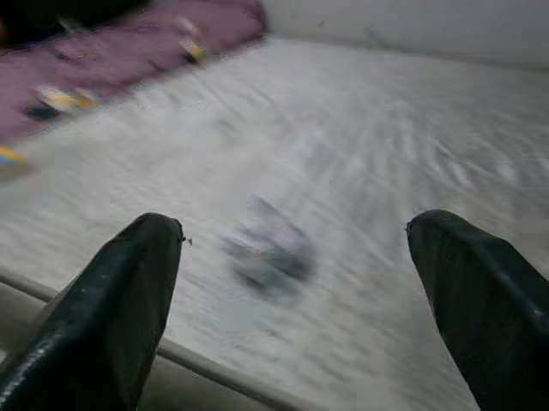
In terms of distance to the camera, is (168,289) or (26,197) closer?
(168,289)

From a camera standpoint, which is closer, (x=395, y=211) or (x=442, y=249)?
(x=442, y=249)

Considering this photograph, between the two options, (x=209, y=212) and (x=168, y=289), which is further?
(x=209, y=212)

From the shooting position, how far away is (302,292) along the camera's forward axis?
1.034 feet

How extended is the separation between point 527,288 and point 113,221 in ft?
1.275

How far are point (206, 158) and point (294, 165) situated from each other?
5.12 inches

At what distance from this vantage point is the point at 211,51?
3.264 feet

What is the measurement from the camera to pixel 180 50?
3.109 ft

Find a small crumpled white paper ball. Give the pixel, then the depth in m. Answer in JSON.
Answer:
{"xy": [268, 250], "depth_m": 0.318}

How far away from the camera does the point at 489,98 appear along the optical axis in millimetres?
885

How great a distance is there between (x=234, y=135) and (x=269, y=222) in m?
0.265

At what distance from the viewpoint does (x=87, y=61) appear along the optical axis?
81.9 cm

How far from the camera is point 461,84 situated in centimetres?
97.2

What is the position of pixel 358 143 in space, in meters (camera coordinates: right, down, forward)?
(0.144, -0.101, 0.599)

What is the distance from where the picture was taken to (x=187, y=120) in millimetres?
631

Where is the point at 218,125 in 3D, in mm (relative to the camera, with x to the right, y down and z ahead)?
(-98, -136, 620)

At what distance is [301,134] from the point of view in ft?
2.007

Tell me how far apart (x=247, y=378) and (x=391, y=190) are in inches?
12.72
